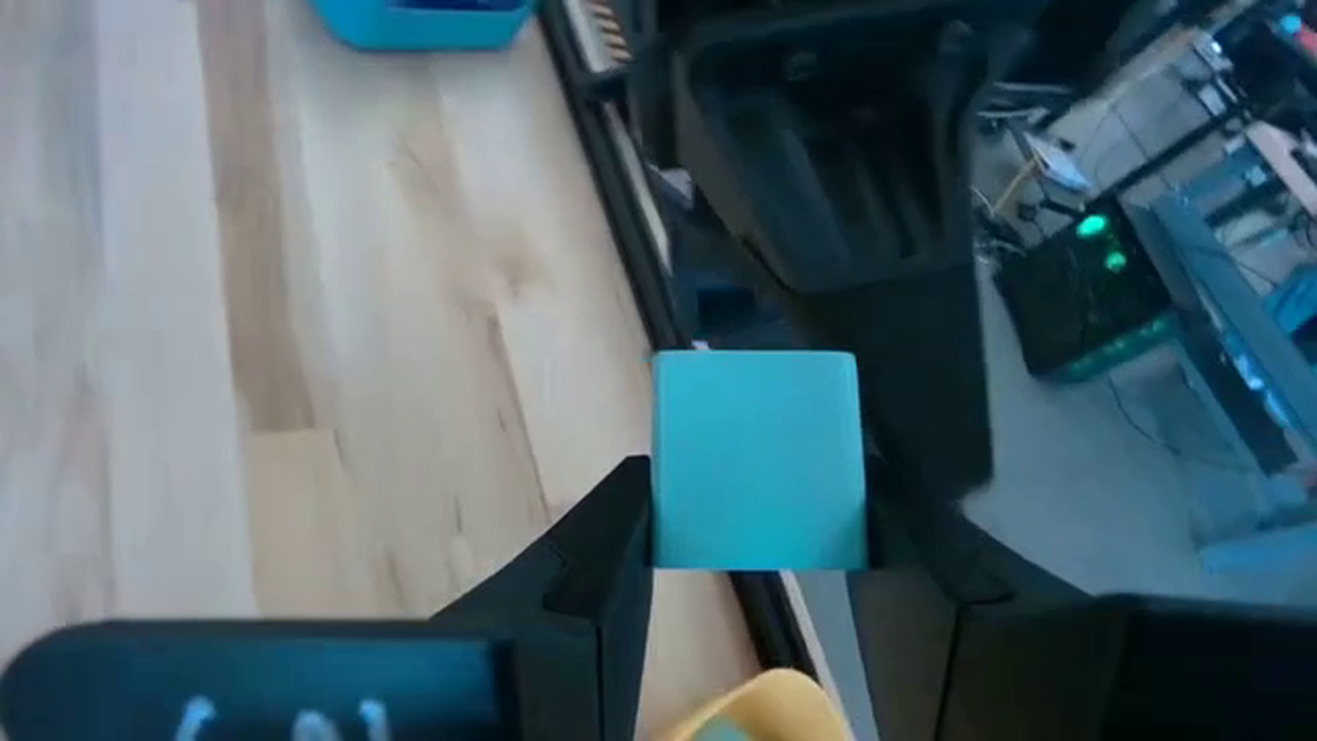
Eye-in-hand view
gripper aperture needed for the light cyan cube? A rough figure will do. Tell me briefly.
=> That'd be about 3 centimeters.
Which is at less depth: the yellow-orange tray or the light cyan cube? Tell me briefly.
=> The light cyan cube sits closer.
